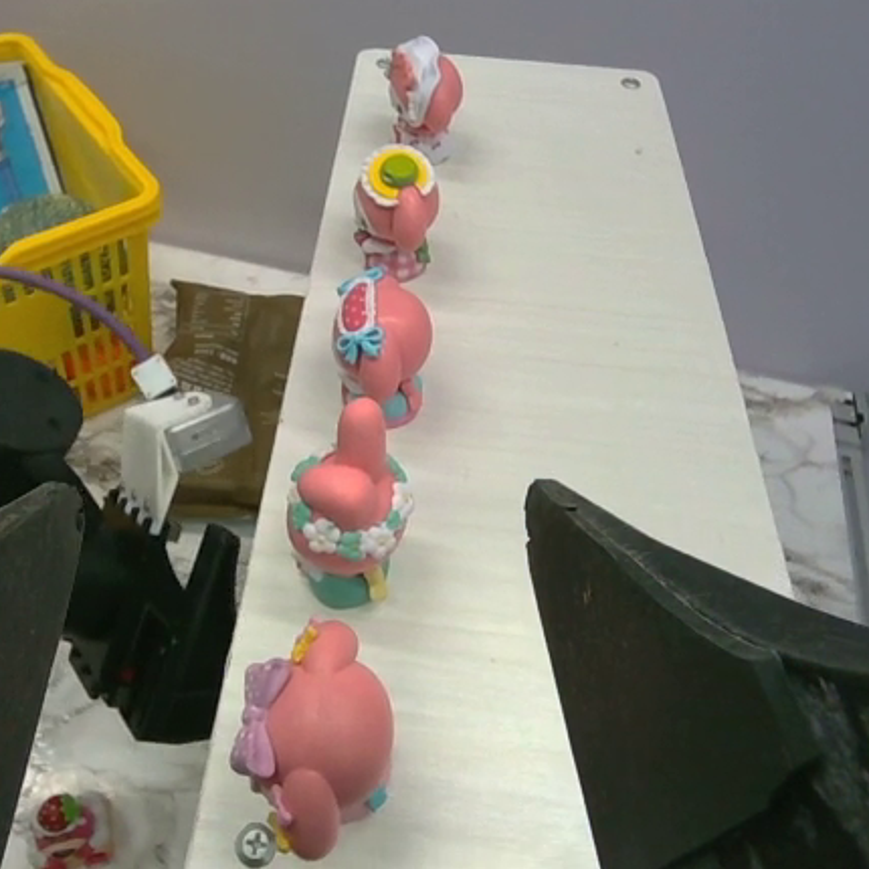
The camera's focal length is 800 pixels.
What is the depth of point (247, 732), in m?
0.20
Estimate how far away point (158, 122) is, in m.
0.82
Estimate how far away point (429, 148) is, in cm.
44.4
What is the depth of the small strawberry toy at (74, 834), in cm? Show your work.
Real span ≈ 5.0 cm
Edges: (33, 837), (110, 832)
Span in the image = √((110 - 33)² + (837 - 832)²) = 77 px
Depth = focal length × real span / span in the image = 800 × 5.0 / 77 = 51.9 cm
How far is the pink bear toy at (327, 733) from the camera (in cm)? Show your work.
Real span ≈ 4.2 cm
Edges: (249, 779), (388, 698)
Span in the image = √((388 - 249)² + (779 - 698)²) = 161 px
Depth = focal length × real span / span in the image = 800 × 4.2 / 161 = 20.9 cm
